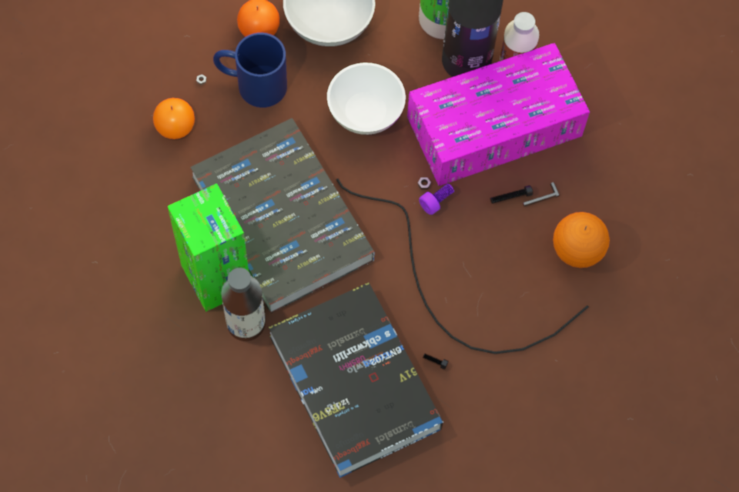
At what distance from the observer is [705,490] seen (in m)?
2.082

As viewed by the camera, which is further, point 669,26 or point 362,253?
point 669,26

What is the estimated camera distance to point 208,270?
205.0 centimetres

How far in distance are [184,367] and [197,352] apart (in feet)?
0.093

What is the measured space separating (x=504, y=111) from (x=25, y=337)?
0.748m

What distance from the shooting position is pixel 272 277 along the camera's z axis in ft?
7.075

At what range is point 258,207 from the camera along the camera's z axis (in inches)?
86.54

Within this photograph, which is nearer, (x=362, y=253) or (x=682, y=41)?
(x=362, y=253)

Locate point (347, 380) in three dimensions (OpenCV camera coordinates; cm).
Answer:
(-3.0, 18.2, 209.6)

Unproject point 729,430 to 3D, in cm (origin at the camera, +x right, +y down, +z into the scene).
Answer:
(49.3, 25.3, 211.6)

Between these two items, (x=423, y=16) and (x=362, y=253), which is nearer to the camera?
(x=362, y=253)

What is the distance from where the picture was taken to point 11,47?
7.650ft

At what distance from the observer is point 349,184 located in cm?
225.3

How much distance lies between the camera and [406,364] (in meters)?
2.107

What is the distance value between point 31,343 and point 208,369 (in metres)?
0.248

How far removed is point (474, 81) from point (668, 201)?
33.3 centimetres

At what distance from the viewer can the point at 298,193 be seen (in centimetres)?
220.9

